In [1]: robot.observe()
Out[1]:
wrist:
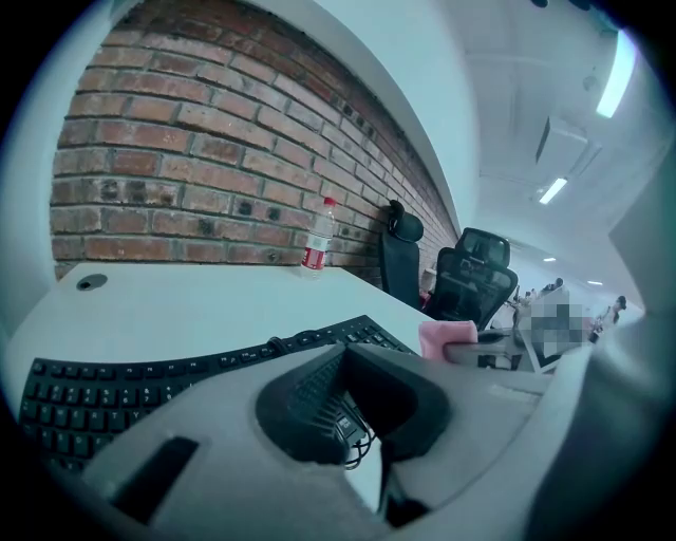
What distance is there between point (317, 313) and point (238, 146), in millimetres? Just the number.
410

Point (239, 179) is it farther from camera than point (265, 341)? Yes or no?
Yes.

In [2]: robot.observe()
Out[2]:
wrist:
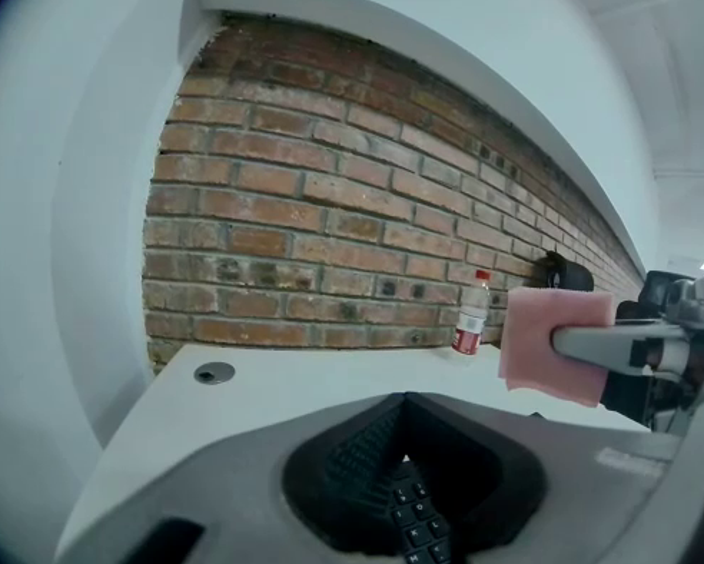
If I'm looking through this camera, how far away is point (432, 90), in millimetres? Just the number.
412

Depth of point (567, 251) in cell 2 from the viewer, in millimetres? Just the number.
640

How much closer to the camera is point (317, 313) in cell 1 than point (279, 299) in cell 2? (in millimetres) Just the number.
137

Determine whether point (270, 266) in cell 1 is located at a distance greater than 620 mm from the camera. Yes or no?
No.

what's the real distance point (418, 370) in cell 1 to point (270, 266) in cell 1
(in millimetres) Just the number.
458

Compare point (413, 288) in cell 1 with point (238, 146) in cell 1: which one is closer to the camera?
point (238, 146) in cell 1

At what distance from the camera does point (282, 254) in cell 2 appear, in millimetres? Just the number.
414

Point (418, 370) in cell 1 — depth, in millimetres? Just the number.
61

